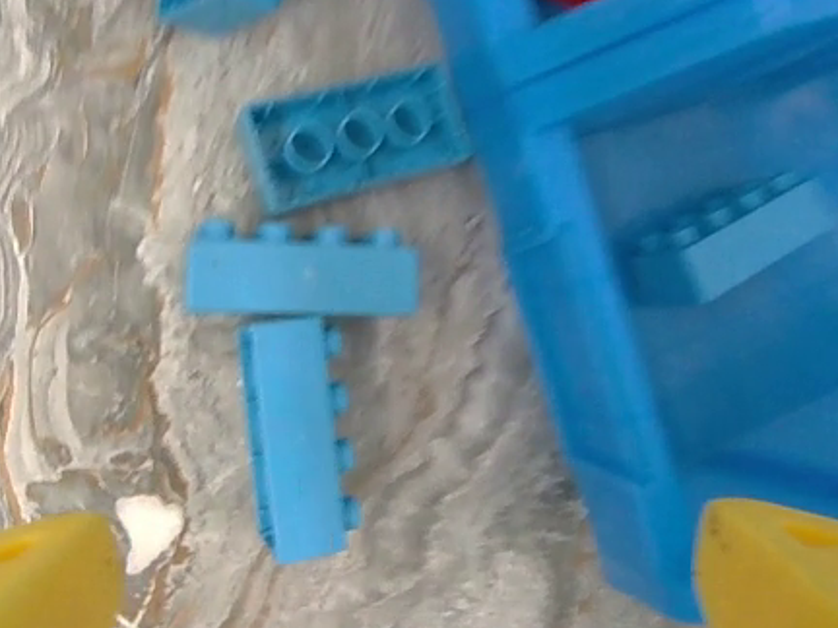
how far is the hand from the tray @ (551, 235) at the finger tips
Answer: ~12.8 cm
